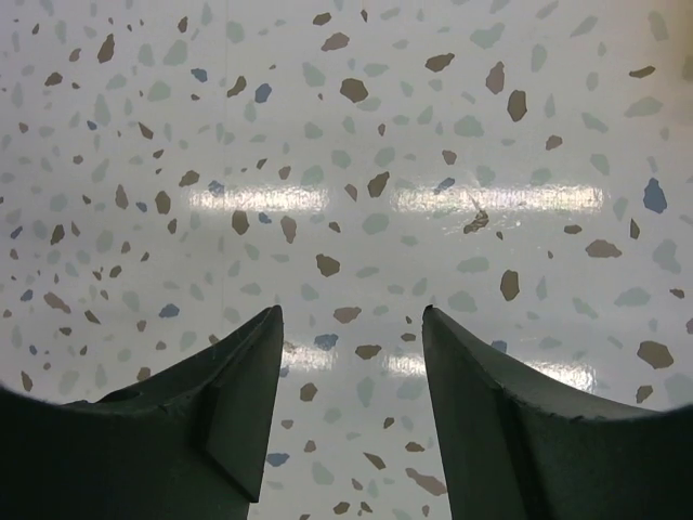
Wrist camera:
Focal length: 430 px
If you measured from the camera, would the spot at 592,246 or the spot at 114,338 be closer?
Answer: It looks like the spot at 592,246 is nearer.
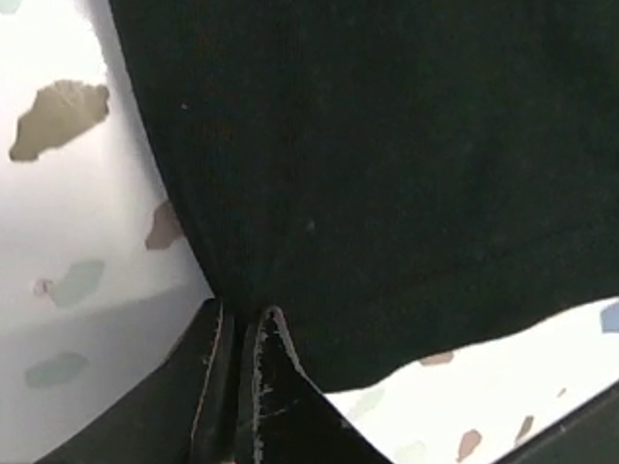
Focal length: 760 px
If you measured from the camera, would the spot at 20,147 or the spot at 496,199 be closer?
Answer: It looks like the spot at 20,147 is nearer.
